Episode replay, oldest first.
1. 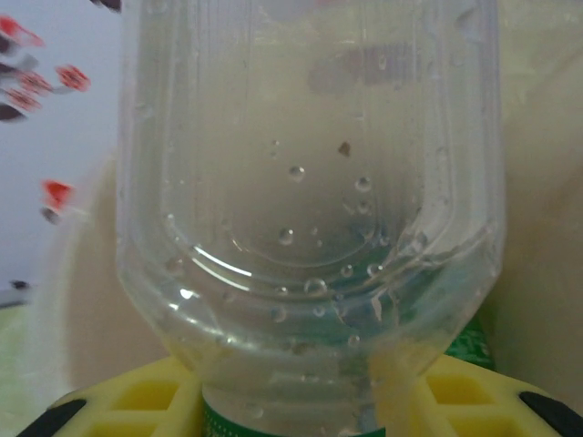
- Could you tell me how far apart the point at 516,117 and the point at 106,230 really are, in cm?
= 23.2
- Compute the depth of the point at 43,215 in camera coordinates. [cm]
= 41.9
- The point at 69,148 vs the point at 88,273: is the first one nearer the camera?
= No
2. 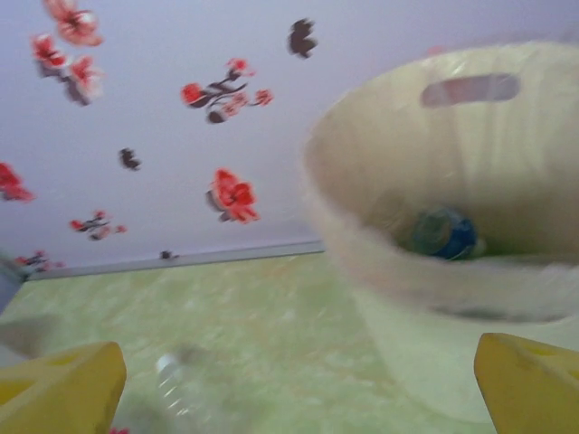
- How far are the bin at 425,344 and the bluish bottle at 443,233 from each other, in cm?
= 19.3
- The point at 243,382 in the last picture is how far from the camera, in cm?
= 47.8
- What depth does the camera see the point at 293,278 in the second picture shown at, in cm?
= 57.6
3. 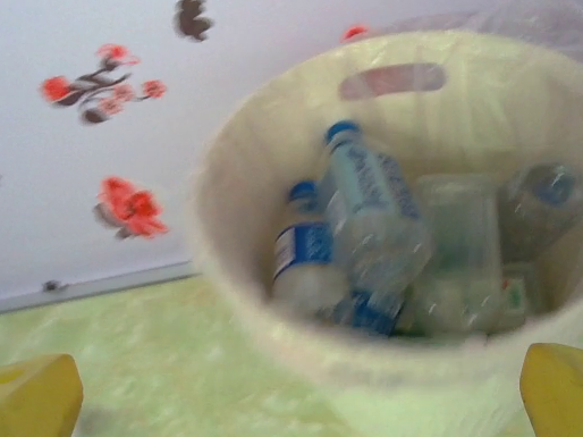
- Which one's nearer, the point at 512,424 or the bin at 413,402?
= bin at 413,402
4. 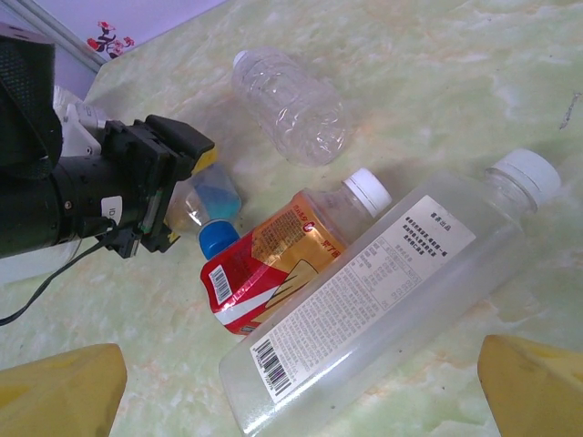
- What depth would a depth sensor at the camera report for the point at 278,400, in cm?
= 17.4
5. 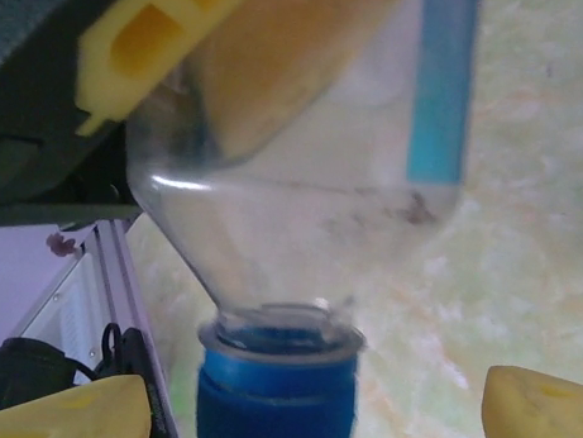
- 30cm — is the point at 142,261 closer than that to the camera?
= No
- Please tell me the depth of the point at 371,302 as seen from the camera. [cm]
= 30.6
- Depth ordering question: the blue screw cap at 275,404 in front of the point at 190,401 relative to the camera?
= Yes
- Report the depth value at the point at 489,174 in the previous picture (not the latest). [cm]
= 18.7
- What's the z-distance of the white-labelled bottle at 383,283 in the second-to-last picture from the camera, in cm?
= 17.1
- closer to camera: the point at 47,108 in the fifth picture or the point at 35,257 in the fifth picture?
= point at 47,108 in the fifth picture
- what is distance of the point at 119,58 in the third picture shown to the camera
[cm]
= 42.0
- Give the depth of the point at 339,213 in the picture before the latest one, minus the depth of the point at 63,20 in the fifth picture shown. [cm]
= 17.2
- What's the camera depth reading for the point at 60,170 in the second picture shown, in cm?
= 59.3
